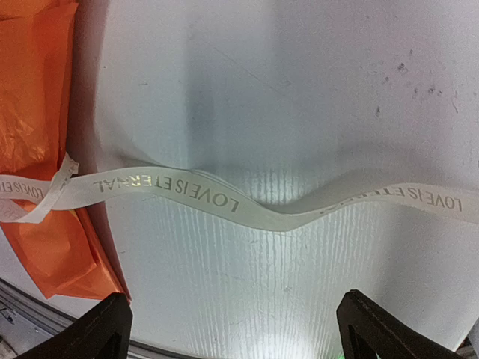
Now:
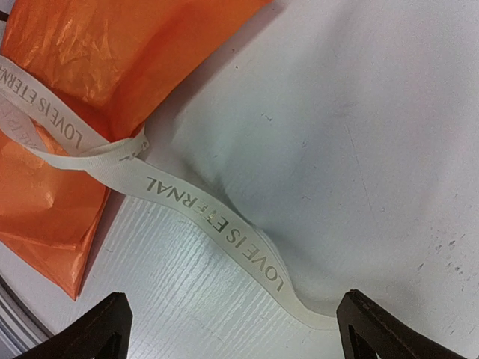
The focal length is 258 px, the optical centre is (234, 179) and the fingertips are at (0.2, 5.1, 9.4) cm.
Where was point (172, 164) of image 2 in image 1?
[113, 161]
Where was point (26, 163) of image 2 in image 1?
[40, 231]
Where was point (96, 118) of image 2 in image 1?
[43, 170]
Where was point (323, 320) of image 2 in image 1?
[302, 217]
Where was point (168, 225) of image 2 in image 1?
[140, 206]
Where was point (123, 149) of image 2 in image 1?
[57, 181]
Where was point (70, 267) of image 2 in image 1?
[105, 280]
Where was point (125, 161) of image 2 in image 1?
[68, 186]
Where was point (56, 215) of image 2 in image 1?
[75, 250]
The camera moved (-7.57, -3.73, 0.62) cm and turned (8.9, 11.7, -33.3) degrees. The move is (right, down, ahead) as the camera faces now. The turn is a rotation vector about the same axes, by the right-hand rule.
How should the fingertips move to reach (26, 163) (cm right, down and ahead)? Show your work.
Match in image 1: (40, 231)
Lens distortion: too large to triangulate
Estimated depth ≈ 14.9 cm
Right of the camera ≈ -15.5 cm
Down from the camera ≈ -1.2 cm
Offset = (right, down, depth) - fingertips = (-15.5, -1.2, 14.9) - (0.2, 5.1, 9.4) = (-15.7, -6.3, 5.5) cm
Between the fingers? no
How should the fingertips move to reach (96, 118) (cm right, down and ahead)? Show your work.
Match in image 1: (43, 170)
Lens distortion: too large to triangulate
Estimated depth ≈ 14.3 cm
Right of the camera ≈ -8.6 cm
Down from the camera ≈ -3.8 cm
Offset = (right, down, depth) - fingertips = (-8.6, -3.8, 14.3) - (0.2, 5.1, 9.4) = (-8.8, -8.9, 4.9) cm
Between the fingers? no
